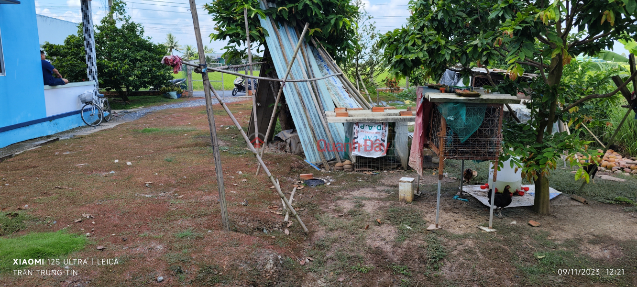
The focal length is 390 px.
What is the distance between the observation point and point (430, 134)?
527 cm

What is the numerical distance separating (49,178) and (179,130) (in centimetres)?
484

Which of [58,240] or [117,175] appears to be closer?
[58,240]

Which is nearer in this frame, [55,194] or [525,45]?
[525,45]

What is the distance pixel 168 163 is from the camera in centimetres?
730

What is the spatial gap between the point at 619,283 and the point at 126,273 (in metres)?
4.46

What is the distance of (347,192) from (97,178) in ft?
13.0

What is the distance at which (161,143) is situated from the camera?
923cm

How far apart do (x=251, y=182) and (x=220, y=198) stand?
216 cm

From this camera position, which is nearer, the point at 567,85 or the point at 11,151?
the point at 567,85

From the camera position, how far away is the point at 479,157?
15.5 feet

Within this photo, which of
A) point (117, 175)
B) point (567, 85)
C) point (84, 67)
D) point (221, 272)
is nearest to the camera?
point (221, 272)

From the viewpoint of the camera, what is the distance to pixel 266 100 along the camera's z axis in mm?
9289

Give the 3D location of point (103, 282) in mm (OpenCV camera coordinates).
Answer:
(-1771, 1148, 3248)

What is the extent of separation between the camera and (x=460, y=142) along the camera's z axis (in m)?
4.68

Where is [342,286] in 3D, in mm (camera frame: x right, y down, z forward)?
(225, 1355, 3742)

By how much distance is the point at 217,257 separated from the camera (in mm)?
3762

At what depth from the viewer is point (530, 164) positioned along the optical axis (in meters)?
4.54

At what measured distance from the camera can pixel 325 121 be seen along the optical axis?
795 centimetres

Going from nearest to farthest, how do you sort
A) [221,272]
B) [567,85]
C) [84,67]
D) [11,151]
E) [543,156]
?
[221,272], [543,156], [567,85], [11,151], [84,67]

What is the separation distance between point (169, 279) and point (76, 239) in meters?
1.23

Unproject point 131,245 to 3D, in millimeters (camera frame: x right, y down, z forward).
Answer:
(-1846, 1009, 3898)

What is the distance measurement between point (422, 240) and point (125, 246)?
3153mm
